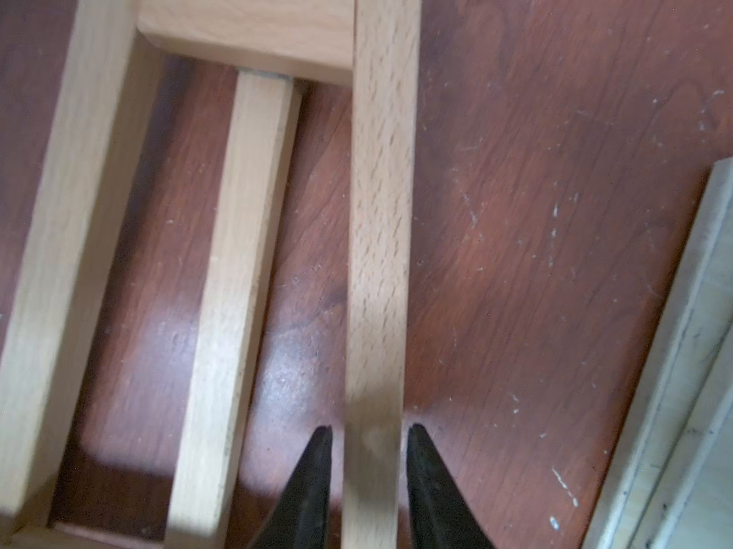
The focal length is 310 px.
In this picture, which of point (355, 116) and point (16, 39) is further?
point (16, 39)

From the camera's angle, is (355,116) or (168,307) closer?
(355,116)

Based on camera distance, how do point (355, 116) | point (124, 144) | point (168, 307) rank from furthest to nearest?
point (168, 307)
point (124, 144)
point (355, 116)

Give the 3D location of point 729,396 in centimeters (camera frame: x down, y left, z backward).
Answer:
(4.1, -13.0, -10.9)

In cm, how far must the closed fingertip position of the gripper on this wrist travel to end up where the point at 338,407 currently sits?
3.7

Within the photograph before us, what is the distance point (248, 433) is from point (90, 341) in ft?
0.224

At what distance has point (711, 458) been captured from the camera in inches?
4.38

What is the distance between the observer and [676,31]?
122 millimetres

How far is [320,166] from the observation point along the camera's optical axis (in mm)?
124

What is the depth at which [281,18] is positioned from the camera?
91mm

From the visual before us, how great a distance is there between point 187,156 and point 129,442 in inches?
4.40

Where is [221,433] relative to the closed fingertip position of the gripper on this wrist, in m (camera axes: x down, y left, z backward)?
(0.006, 0.057, -0.022)

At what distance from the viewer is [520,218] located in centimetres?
12.6

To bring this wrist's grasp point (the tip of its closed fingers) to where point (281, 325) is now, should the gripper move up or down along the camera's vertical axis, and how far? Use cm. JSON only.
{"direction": "up", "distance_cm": 3.0}

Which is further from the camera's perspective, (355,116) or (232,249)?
(232,249)

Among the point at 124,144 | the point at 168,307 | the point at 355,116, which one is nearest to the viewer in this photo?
the point at 355,116

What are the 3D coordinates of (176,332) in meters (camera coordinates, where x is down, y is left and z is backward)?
(0.022, 0.077, -0.127)

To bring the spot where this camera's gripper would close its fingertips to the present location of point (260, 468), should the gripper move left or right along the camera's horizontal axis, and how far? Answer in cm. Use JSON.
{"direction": "left", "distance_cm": 4.7}

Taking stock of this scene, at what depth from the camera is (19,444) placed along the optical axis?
0.113 metres

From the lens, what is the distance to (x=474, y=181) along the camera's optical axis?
12.5cm

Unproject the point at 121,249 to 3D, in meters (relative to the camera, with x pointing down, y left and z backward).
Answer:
(-0.009, 0.098, -0.125)

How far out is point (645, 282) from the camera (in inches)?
4.99

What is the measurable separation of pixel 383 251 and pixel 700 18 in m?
0.164

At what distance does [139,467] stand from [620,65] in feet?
0.822

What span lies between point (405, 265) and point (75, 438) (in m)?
0.151

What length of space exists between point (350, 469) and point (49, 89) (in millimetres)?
172

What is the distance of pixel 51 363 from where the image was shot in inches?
4.29
